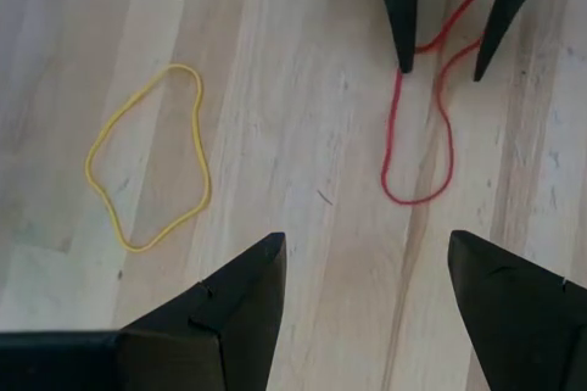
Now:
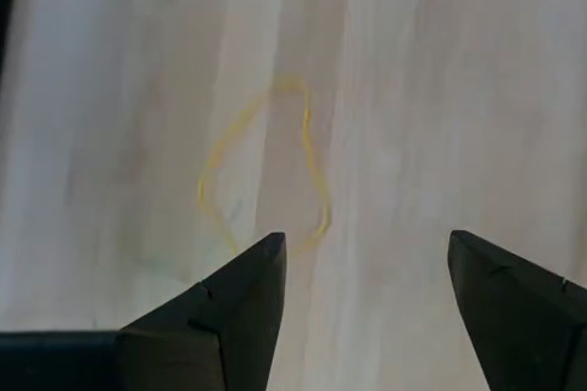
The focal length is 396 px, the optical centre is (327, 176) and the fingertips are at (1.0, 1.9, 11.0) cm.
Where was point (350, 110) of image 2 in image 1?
[237, 99]
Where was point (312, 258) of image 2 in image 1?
[190, 234]
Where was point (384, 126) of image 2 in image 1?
[266, 116]
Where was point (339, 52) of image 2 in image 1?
[233, 45]
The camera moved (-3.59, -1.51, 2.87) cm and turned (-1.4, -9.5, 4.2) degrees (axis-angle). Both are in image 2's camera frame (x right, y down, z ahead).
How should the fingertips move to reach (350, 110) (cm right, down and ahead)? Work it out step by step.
In image 1: (237, 99)
Lens distortion: small
Without the rotation = (237, 99) rotated by (1.4, 9.5, -4.2) degrees = (298, 95)
Parallax in x = 298 - 350 = -52 px
Pixels from centre = 298 - 327 = -29 px
Depth = (focal length * move right - pixels from centre * move ahead) / parallax = (396 * (-3.59) - (-29) * 2.87) / (-52) = (-1421.64 - (-83.23)) / (-52) = -1338.41 / (-52) = 25.7 cm
Right of the camera = (x - centre x) * depth / focal length = (350 - 327) * 25.7 / 396 = 1.5 cm
Down from the camera = (y - centre y) * depth / focal length = (110 - 176) * 25.7 / 396 = -4.3 cm
From the fingertips = (right, down, depth) - fingertips = (1.5, -4.3, 25.7) - (1.0, 1.9, 11.0) = (0.5, -6.2, 14.7) cm
Is that point where the fingertips would close? no
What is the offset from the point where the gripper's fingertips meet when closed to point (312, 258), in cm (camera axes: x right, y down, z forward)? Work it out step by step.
In image 1: (190, 234)
Lens distortion: small
Without the rotation = (190, 234) rotated by (1.4, 9.5, -4.2) degrees = (264, 229)
Parallax in x = 264 - 312 = -48 px
Pixels from centre = 264 - 327 = -63 px
Depth = (focal length * move right - pixels from centre * move ahead) / parallax = (396 * (-3.59) - (-63) * 2.87) / (-48) = (-1421.64 - (-180.81)) / (-48) = -1240.83 / (-48) = 25.9 cm
Right of the camera = (x - centre x) * depth / focal length = (312 - 327) * 25.9 / 396 = -1.0 cm
Down from the camera = (y - centre y) * depth / focal length = (258 - 176) * 25.9 / 396 = 5.4 cm
From the fingertips = (right, down, depth) - fingertips = (-1.0, 5.4, 25.9) - (1.0, 1.9, 11.0) = (-2.0, 3.5, 14.9) cm
Is that point where the fingertips would close? no
